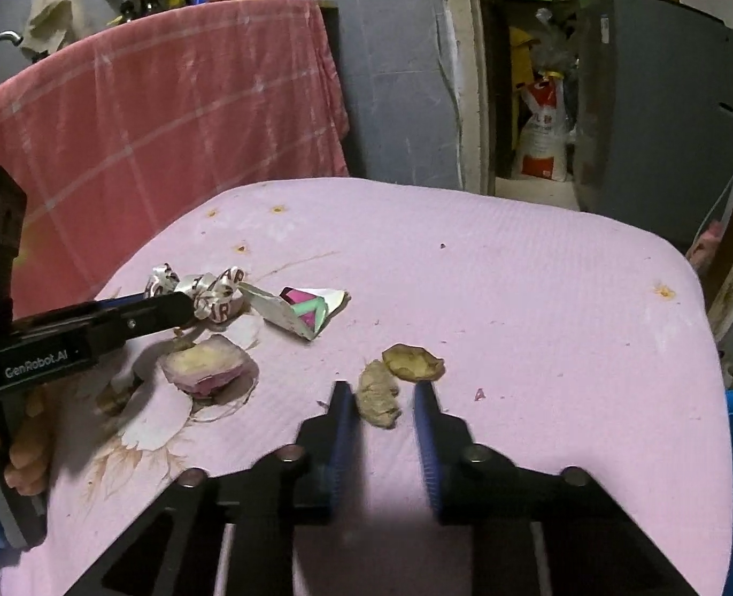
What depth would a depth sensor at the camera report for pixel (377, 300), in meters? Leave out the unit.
0.164

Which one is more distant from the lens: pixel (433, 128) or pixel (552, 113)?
pixel (552, 113)

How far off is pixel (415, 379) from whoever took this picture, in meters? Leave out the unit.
0.125

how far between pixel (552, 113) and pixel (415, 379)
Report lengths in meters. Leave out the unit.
1.465

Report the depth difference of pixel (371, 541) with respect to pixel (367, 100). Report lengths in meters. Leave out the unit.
-0.490

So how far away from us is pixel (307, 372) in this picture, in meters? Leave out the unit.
0.138

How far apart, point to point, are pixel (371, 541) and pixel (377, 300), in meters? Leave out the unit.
0.111

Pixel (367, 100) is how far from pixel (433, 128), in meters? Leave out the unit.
0.142

